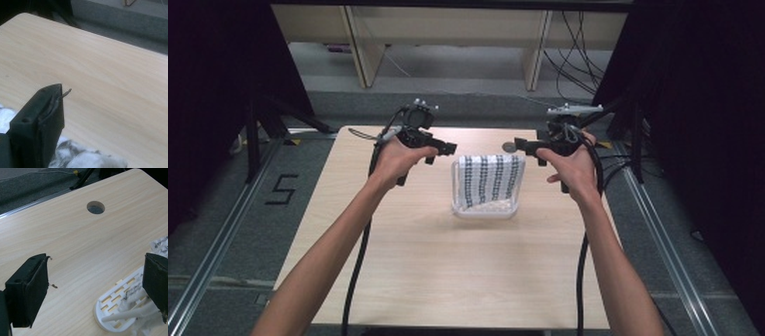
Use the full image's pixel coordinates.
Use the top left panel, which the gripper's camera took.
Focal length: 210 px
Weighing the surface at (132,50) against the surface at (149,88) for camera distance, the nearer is the surface at (149,88).
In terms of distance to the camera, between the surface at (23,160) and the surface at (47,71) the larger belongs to the surface at (47,71).
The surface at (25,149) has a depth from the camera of 7.0 centimetres.
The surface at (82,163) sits 11.4 centimetres from the camera.
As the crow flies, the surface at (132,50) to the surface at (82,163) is 37.9 centimetres.
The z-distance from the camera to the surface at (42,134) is 7.3 centimetres.
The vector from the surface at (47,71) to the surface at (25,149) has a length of 40.3 centimetres.
